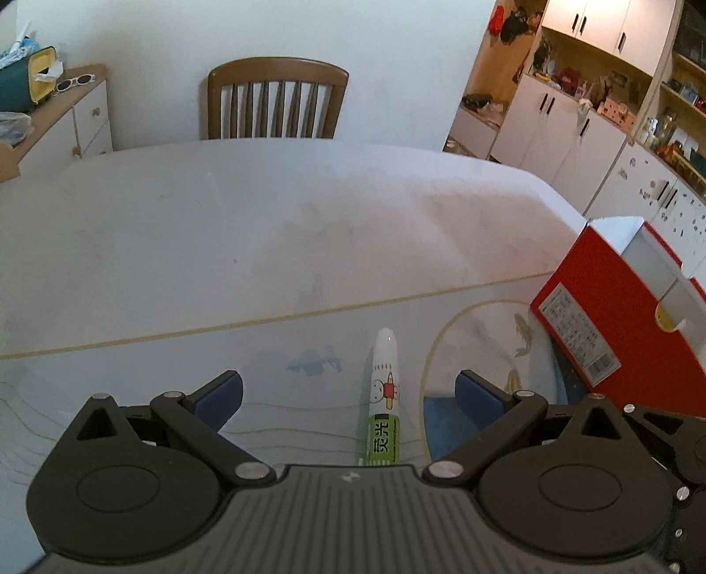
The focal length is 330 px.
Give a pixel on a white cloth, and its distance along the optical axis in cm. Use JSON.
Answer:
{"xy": [265, 229], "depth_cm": 28.7}

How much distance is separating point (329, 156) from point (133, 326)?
1.060 feet

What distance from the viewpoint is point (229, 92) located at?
2.601 feet

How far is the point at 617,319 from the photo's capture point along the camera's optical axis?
209 millimetres

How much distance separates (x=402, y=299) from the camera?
26.7 centimetres

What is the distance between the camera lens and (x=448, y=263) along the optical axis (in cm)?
31.3

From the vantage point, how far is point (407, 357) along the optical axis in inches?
9.05

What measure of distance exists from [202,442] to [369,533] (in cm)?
5.0

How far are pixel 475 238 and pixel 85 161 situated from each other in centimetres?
51.7

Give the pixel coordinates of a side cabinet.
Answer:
(66, 119)

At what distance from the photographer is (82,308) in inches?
7.49

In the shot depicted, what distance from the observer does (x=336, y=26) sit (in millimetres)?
772

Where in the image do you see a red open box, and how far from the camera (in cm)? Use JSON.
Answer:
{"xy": [618, 317], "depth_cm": 20.8}

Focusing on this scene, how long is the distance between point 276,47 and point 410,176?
74.6cm

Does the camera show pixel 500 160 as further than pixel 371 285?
Yes

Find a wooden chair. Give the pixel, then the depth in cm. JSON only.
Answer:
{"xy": [276, 102], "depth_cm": 91.4}

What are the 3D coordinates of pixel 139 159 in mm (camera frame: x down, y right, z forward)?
(-171, -263, 330)

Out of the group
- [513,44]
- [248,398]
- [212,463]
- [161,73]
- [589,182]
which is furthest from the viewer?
[513,44]

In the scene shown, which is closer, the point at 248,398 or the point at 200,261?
the point at 248,398

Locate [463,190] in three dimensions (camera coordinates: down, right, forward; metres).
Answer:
(-0.150, 0.163, 0.436)

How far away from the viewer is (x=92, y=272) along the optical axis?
21.2cm
